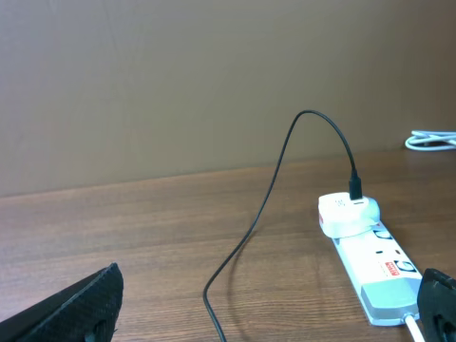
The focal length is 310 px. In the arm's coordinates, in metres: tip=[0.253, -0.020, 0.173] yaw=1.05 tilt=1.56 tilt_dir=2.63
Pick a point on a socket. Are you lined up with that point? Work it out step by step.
Socket: pixel (378, 271)
Spot straight below the gripper: below the picture
Offset right in the picture ≈ 0.089 m
Offset up in the picture ≈ 0.163 m
Picture right, in the arm's axes = (cos(yaw), sin(yaw)) = (cos(1.05), sin(1.05)) = (0.498, 0.867)
Picture up, in the arm's axes = (-sin(yaw), cos(yaw)) = (-0.867, 0.498)
Move = offset right · picture right + offset up · picture up = 0.089 · (0.498, 0.867) + 0.163 · (-0.867, 0.498) = (-0.097, 0.158) m
Goal = tip + move = (0.253, -0.020) + (-0.097, 0.158) = (0.156, 0.138) m
Length of the move = √((-0.097)² + 0.158²) = 0.185 m
Lined up (within 0.02 m)? 0.185 ≥ 0.02, so no
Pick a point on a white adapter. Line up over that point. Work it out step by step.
White adapter: pixel (349, 214)
Spot straight below the gripper: below the picture
Offset right in the picture ≈ 0.072 m
Offset up in the picture ≈ 0.226 m
Picture right, in the arm's axes = (cos(yaw), sin(yaw)) = (cos(1.05), sin(1.05)) = (0.498, 0.867)
Picture up, in the arm's axes = (-sin(yaw), cos(yaw)) = (-0.867, 0.498)
Move = offset right · picture right + offset up · picture up = 0.072 · (0.498, 0.867) + 0.226 · (-0.867, 0.498) = (-0.160, 0.175) m
Goal = tip + move = (0.253, -0.020) + (-0.160, 0.175) = (0.093, 0.155) m
Length of the move = √((-0.160)² + 0.175²) = 0.237 m
Lined up before the move (within 0.02 m)? 0.237 ≥ 0.02, so no
